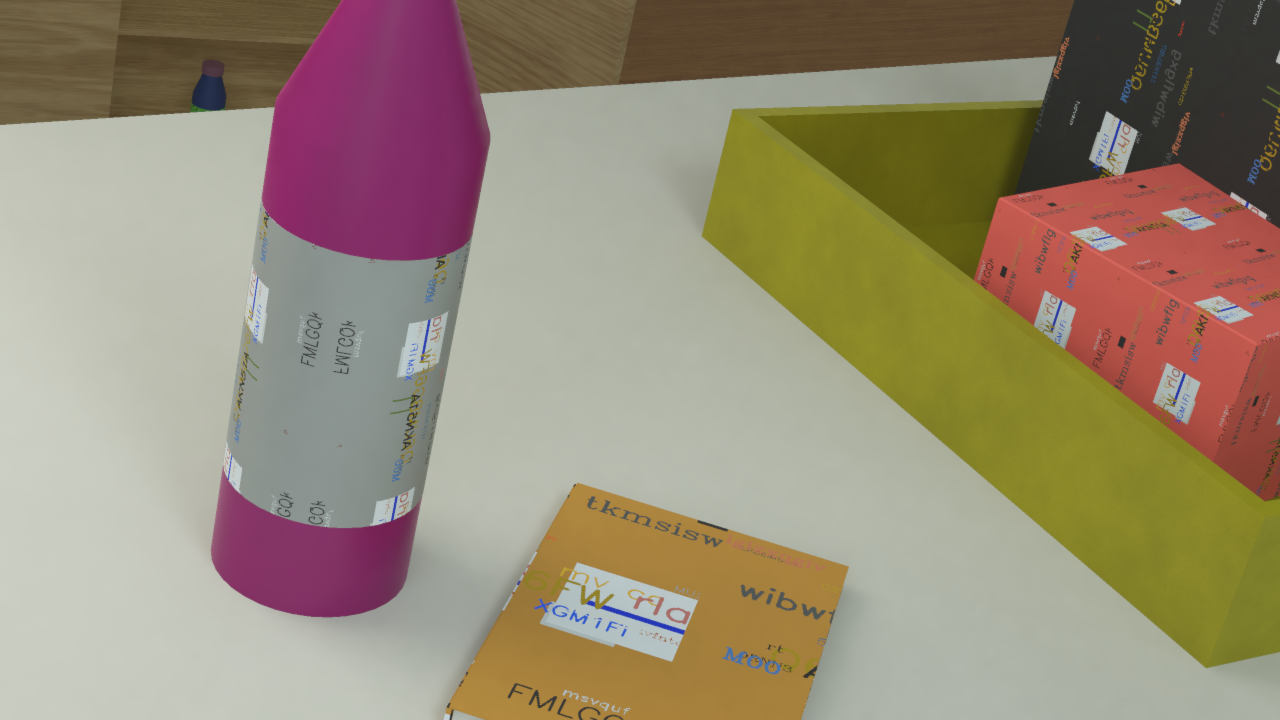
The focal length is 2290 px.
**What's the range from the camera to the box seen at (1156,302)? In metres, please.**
1.039 meters

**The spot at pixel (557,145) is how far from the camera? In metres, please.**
1.307 meters

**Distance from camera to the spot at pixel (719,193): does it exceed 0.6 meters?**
yes

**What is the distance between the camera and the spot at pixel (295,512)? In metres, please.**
0.831 meters

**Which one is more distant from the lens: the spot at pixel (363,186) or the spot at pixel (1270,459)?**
the spot at pixel (1270,459)

